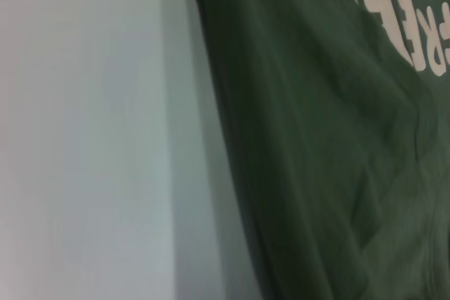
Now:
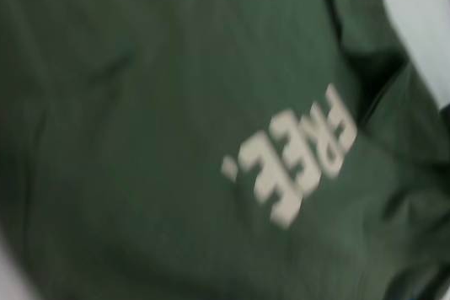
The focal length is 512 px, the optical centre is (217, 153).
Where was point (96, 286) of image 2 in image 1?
[271, 33]
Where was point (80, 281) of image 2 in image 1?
[262, 19]
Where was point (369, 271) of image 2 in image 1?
out of view
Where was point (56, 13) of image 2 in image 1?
out of view
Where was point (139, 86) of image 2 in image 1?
out of view
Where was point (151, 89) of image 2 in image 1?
out of view
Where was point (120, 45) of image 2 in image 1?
out of view
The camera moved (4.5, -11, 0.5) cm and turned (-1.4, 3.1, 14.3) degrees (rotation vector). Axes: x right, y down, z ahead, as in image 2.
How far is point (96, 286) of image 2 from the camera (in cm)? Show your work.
Same point in image 1: (271, 33)
Lens distortion: small
Without the rotation = (271, 33) rotated by (1.4, -3.1, -14.3) degrees = (211, 14)
Shift in y = 14 − 286 = -272 px
Pixels from centre = 14 − 153 = -139 px
Depth = (focal length × move down − pixels from centre × move ahead) ÷ shift = (512 × (-11) − (-139) × 0.5) ÷ (-272) = (-5632 − (-69.5)) ÷ (-272) = -5562.5 ÷ (-272) = 20.5 cm
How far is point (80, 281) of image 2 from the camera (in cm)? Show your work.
Same point in image 1: (262, 19)
Lens distortion: small
Without the rotation = (262, 19) rotated by (1.4, -3.1, -14.3) degrees = (198, 2)
Shift in y = 2 − 281 = -279 px
Pixels from centre = 2 − 153 = -151 px
Depth = (focal length × move down − pixels from centre × move ahead) ÷ shift = (512 × (-11) − (-151) × 0.5) ÷ (-279) = (-5632 − (-75.5)) ÷ (-279) = -5556.5 ÷ (-279) = 19.9 cm
